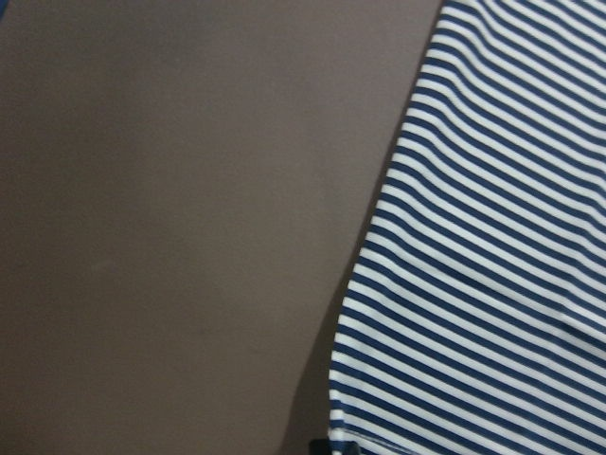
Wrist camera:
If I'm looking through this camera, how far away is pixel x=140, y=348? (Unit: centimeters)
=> That's 16.1 centimeters.
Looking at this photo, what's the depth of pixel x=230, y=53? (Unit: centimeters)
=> Around 17.1 centimeters.
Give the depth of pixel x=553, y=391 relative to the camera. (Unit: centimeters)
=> Around 18.0 centimeters.
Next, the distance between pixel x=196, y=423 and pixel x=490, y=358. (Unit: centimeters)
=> I'd say 11.7 centimeters.
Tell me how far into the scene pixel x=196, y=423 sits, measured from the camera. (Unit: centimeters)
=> Around 16.2 centimeters.
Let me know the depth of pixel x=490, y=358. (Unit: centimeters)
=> I'd estimate 17.6 centimeters.
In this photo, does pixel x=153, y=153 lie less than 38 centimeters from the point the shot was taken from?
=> Yes
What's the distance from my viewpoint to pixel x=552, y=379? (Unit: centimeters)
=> Pixel x=552, y=379 sits about 18.0 centimeters away.
